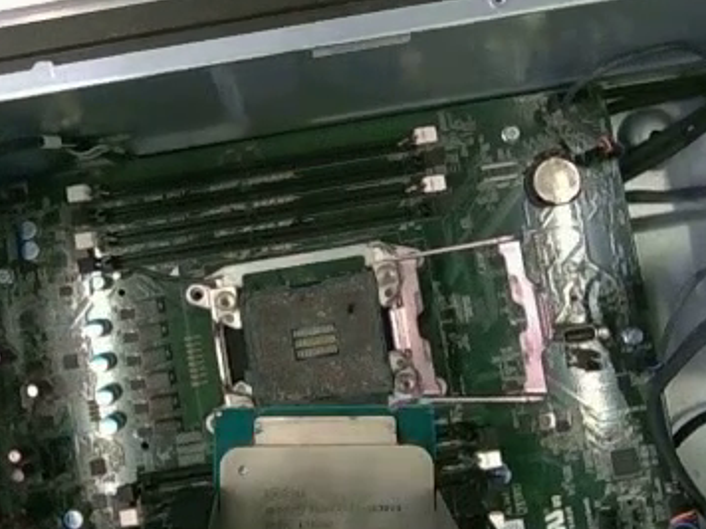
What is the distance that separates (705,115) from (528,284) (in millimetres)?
111

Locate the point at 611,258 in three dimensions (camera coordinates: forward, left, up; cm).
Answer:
(35.1, -11.1, 0.3)

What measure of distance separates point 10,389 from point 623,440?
0.863 ft

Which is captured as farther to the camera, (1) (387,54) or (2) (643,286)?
(2) (643,286)

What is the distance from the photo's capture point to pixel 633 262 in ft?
1.154

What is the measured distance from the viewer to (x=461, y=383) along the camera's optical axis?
13.59 inches

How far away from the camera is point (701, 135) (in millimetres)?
363

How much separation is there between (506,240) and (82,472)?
20.8 cm

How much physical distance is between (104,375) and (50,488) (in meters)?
0.053

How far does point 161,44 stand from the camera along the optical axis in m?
0.192

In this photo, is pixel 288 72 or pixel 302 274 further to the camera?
pixel 302 274

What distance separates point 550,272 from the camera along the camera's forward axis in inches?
13.74

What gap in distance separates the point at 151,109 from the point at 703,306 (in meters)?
0.257

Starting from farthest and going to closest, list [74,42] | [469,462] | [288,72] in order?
[469,462] > [288,72] > [74,42]

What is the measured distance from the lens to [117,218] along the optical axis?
1.087ft

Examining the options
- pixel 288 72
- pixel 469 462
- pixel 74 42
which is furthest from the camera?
pixel 469 462

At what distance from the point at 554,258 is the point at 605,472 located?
9.3 centimetres

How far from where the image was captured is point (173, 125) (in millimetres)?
309

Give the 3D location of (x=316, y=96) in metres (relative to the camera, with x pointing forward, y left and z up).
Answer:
(0.288, 0.014, 0.062)

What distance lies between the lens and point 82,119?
0.906 feet

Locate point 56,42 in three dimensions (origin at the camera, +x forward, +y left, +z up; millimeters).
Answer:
(189, 74, 56)

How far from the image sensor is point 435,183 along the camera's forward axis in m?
0.328

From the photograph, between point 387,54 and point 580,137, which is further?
point 580,137
